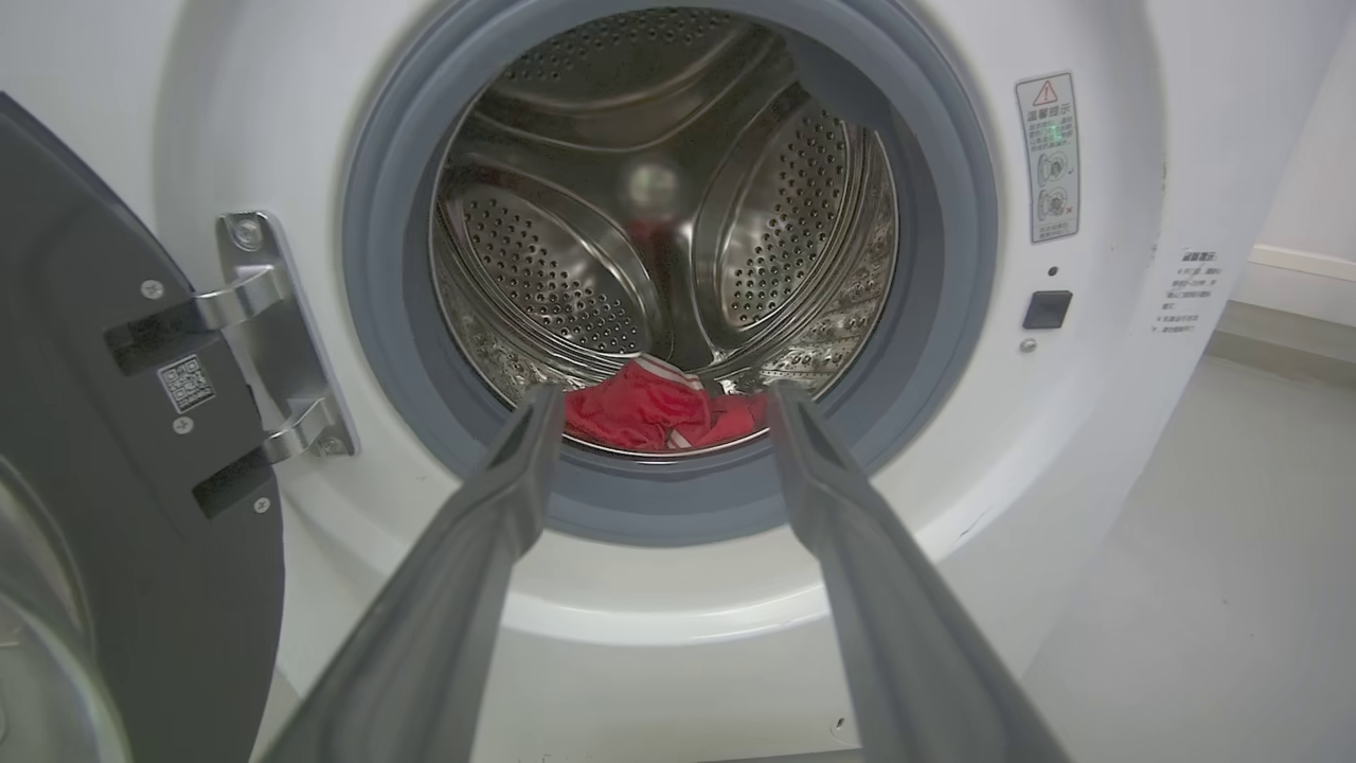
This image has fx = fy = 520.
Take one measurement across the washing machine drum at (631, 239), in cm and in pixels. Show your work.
Actual size ≈ 32.3 cm
Edge pixels: (345, 244), (992, 233)
Apparent size = √((992 − 345)² + (244 − 233)²) = 647 px
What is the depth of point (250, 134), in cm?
22.6
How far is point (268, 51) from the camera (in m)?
0.211
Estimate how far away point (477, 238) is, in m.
0.636
